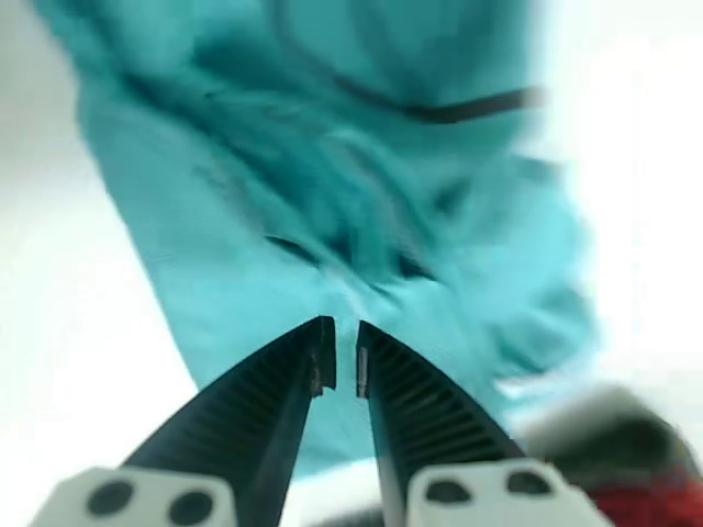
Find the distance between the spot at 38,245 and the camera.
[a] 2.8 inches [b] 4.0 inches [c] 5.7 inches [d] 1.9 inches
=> [c]
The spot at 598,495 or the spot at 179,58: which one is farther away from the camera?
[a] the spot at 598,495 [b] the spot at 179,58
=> [a]
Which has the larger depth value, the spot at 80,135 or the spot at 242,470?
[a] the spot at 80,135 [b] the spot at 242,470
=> [a]
